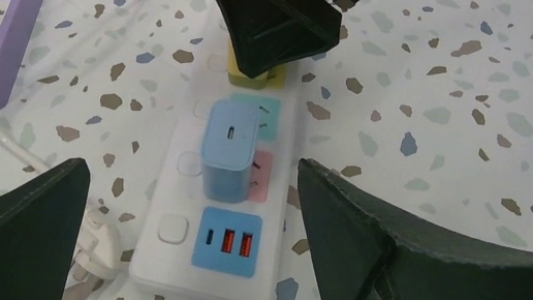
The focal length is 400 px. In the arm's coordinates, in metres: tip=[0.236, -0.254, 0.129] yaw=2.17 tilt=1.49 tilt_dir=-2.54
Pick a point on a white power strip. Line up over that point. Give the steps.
White power strip: pixel (162, 268)
Where the gripper would land: (210, 245)
Offset right in the image ~ -0.026 m
Offset up in the image ~ -0.011 m
Image right, in the arm's axes = (cos(yaw), sin(yaw)) = (cos(2.17), sin(2.17)) = (-0.564, 0.826)
Image up, in the arm's axes = (-sin(yaw), cos(yaw)) = (-0.826, -0.564)
Move = offset right * image right + offset up * image up = -0.026 * (-0.564, 0.826) + (-0.011) * (-0.826, -0.564) = (0.024, -0.015) m
Target = tip + move = (0.236, -0.254) + (0.024, -0.015) = (0.260, -0.269) m
Length of the move = sqrt(0.024**2 + (-0.015)**2) = 0.028 m
Lined up before moving (within 0.02 m)? 0.028 >= 0.02, so no
